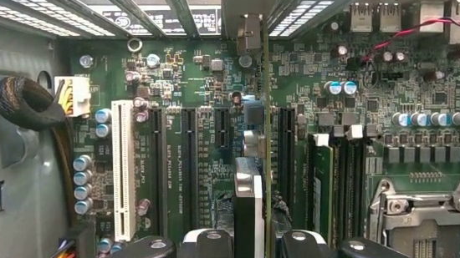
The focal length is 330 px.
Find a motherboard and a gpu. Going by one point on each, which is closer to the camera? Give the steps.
Motherboard: pixel (192, 146), depth: about 20.9 cm
Gpu: pixel (251, 238), depth: about 12.2 cm
Compare the depths: 12.2 < 20.9
Closer to the camera: gpu
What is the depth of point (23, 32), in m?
0.168
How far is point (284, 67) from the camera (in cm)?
21.1
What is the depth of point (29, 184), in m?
0.175
